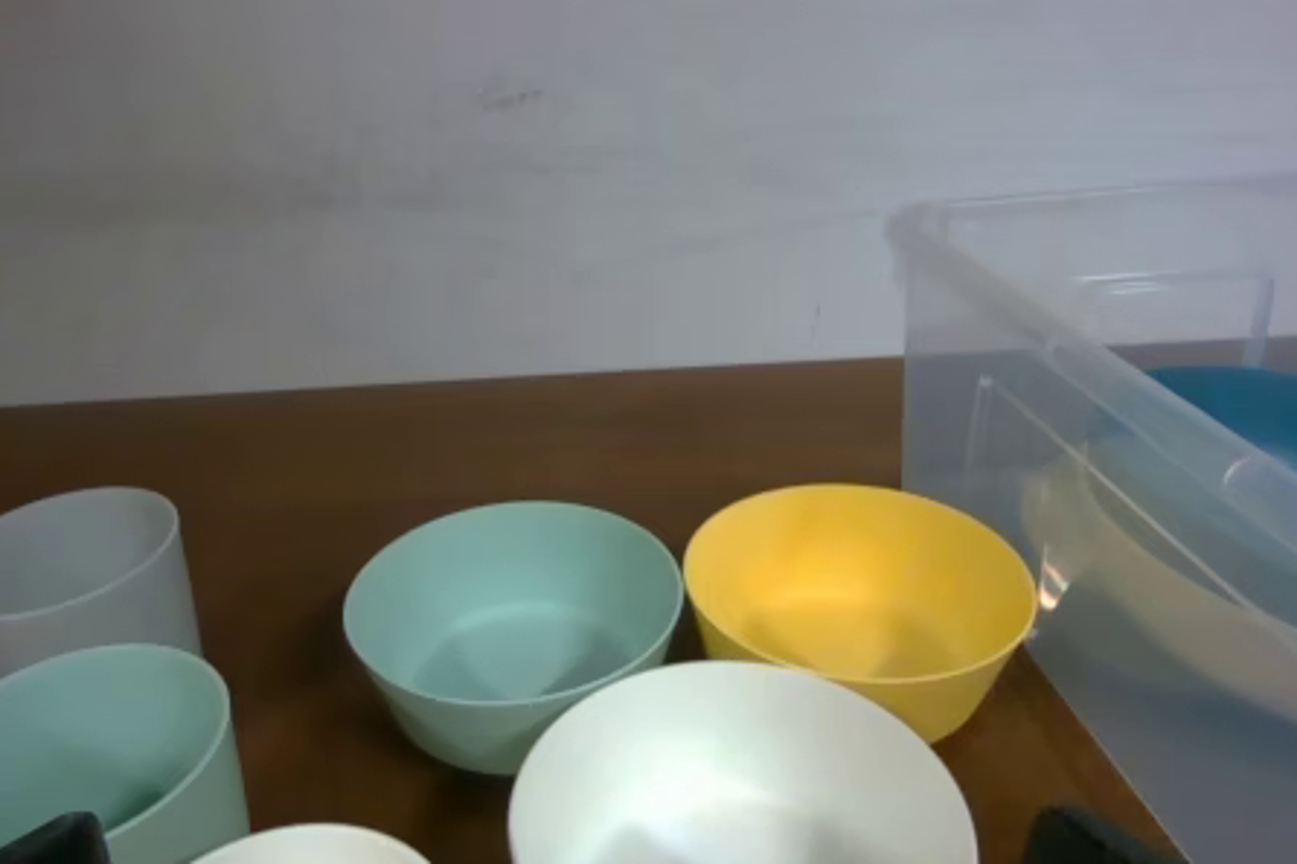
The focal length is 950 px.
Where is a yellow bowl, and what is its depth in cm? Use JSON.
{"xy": [856, 586], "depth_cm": 39.0}
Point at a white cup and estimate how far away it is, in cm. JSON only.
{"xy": [82, 548], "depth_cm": 34.0}
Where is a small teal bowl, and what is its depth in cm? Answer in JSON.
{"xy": [513, 606], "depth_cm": 39.3}
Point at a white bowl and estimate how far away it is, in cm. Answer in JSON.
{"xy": [745, 839], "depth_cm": 28.2}
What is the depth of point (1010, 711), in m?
0.336
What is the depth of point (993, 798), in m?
0.304
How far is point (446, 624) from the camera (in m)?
0.381
